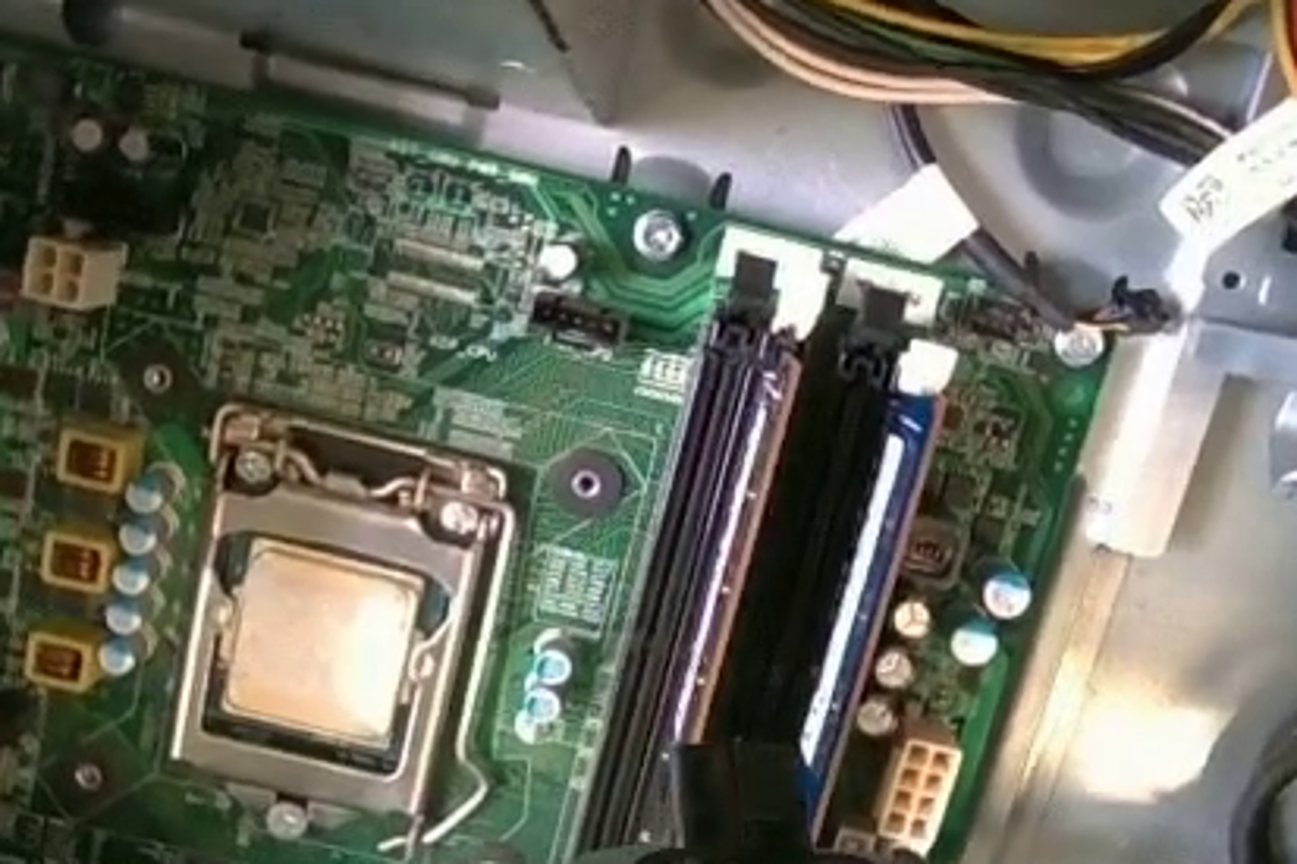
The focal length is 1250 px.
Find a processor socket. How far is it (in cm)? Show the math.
Position in the image: (359, 548)
Endpoints: (302, 796), (372, 438)
Apparent size = √((372 - 302)² + (796 - 438)²) = 365 px
Real size ≈ 6.5 cm
Distance from the camera = focal length × real size / apparent size = 1250 × 6.5 / 365 = 22.3 cm
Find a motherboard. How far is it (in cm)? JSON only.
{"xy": [268, 504], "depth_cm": 20.9}
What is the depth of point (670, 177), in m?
0.21
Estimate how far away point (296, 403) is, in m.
0.21
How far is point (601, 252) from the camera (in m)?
0.20
